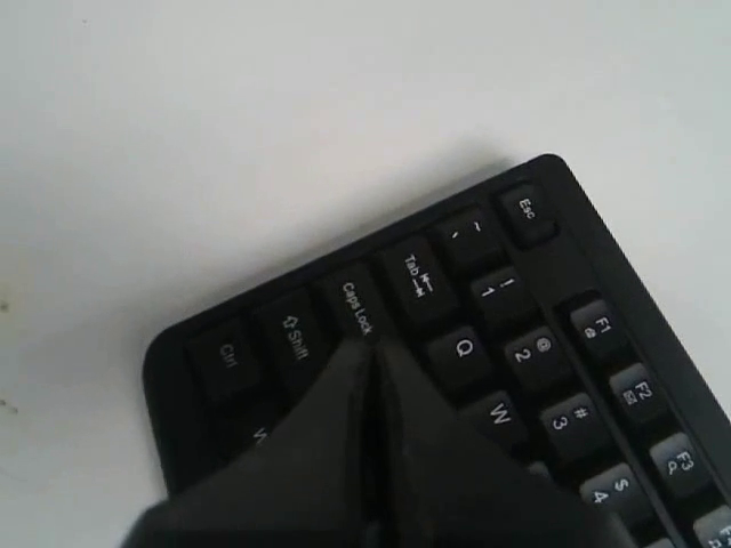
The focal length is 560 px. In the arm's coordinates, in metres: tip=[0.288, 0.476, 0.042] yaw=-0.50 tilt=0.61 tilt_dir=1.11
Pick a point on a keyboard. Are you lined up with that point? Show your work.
Keyboard: pixel (506, 284)
Where the gripper would land, going straight down: (371, 404)
Gap right in the image ≈ 0.038 m
Gap up in the image ≈ 0.033 m
Image right, in the arm's axes = (cos(yaw), sin(yaw)) = (cos(-0.50), sin(-0.50)) = (0.878, -0.479)
Image up, in the arm's axes = (-sin(yaw), cos(yaw)) = (0.479, 0.878)
Move = gap right × image right + gap up × image up = 0.038 × (0.878, -0.479) + 0.033 × (0.479, 0.878) = (0.049, 0.011) m
Target = tip + move = (0.288, 0.476) + (0.049, 0.011) = (0.337, 0.487) m
Distance to move = √(0.049² + 0.011²) = 0.050 m
Lined up (within 0.02 m)? 0.050 ≥ 0.02, so no
